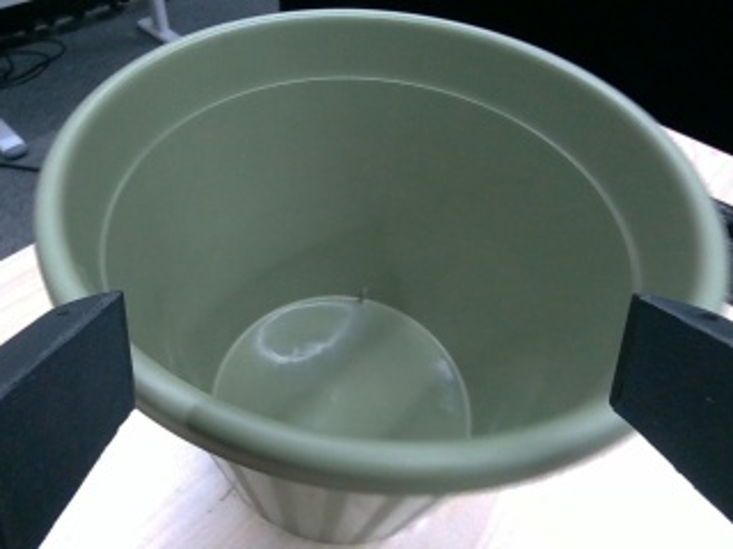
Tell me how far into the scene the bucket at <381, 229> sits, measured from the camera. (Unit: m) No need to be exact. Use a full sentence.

The range from the camera to the bucket at <381, 229> is 0.26 meters.

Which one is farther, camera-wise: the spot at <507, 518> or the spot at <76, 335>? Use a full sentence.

Of the spot at <507, 518> and the spot at <76, 335>, the more remote from the camera is the spot at <507, 518>.

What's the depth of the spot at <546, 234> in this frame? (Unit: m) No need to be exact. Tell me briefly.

The spot at <546, 234> sits 0.22 meters from the camera.

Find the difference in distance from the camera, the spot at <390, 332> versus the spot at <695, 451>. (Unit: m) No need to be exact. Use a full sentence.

The distance from the camera to the spot at <390, 332> exceeds that to the spot at <695, 451> by 0.19 meters.

